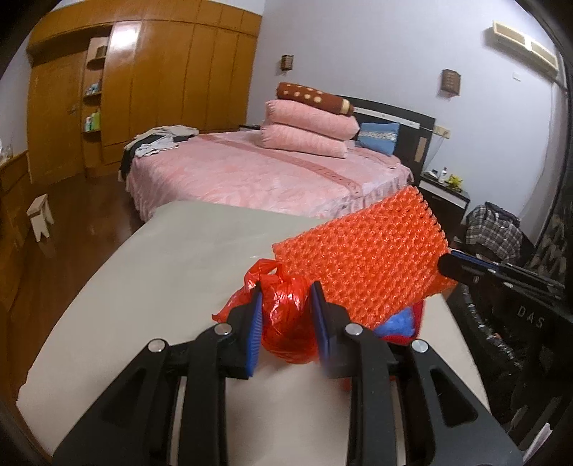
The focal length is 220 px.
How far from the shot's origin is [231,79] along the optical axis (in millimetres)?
2721

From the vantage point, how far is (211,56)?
2.260m

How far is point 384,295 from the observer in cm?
15.2

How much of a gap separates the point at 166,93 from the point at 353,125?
97.76 inches

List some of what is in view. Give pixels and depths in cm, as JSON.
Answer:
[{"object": "grey table", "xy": [150, 272], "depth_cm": 27.7}, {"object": "crumpled red plastic bag", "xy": [287, 323], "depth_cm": 11.0}]

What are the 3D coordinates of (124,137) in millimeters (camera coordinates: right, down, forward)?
(-2084, -1241, 2003)

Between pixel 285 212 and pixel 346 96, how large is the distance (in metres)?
2.213

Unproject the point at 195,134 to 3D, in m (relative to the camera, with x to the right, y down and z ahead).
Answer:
(-0.794, -0.865, 1.624)

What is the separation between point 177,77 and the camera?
211.4cm

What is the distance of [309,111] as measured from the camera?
4.122ft

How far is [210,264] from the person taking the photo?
31.7cm

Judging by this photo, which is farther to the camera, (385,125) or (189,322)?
(385,125)

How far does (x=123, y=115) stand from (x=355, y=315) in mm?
3105

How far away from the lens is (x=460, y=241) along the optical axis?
1.663 meters

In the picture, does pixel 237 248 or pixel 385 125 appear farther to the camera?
pixel 385 125

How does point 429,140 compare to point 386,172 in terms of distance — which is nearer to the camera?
point 386,172

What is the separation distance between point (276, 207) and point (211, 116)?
3.012 meters

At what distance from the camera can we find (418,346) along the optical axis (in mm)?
60
